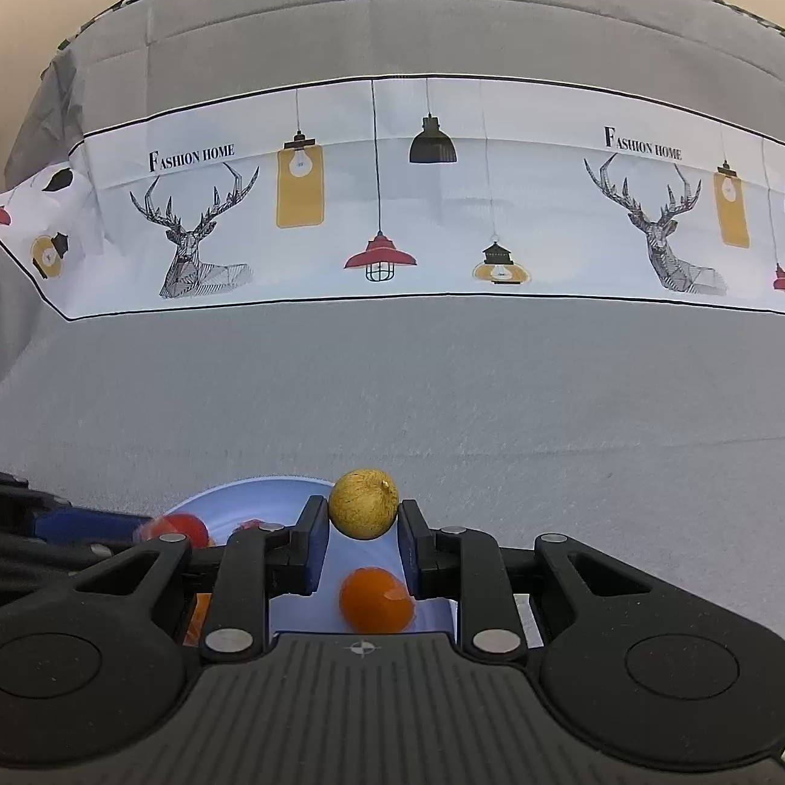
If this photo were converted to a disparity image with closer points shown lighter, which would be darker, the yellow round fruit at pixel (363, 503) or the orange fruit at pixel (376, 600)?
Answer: the orange fruit
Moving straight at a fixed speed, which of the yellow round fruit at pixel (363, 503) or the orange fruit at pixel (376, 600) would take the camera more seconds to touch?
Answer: the orange fruit
